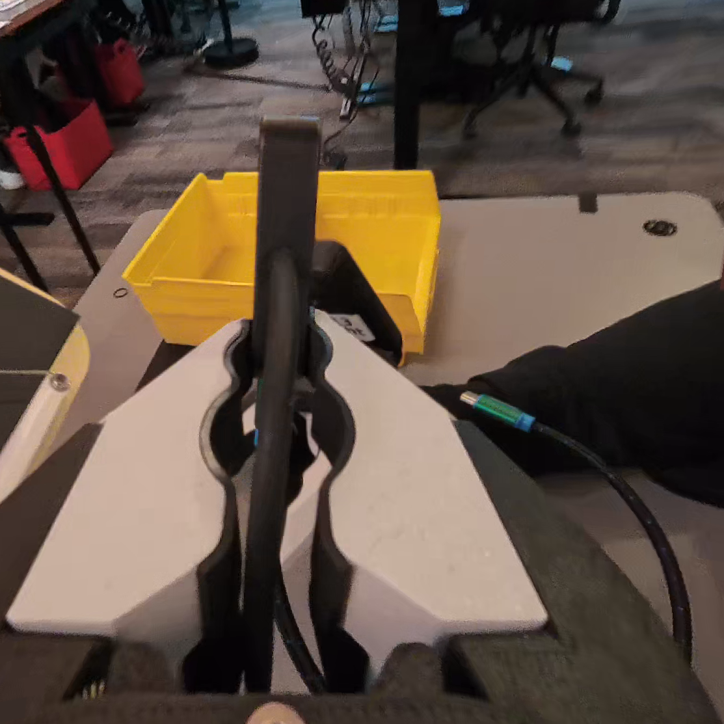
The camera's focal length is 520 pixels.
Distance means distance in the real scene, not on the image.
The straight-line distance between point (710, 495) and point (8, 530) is four hundred sixty-nine millimetres.
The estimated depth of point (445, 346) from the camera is five hundred fifty-two millimetres.
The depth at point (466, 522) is seventy-eight millimetres.
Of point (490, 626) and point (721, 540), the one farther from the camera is point (721, 540).
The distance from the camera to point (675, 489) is four hundred thirty-one millimetres.
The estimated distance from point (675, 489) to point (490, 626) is four hundred twenty-seven millimetres.
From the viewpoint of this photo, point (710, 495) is four hundred twenty-four millimetres away.
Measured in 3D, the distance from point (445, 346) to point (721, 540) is two hundred sixty-one millimetres.
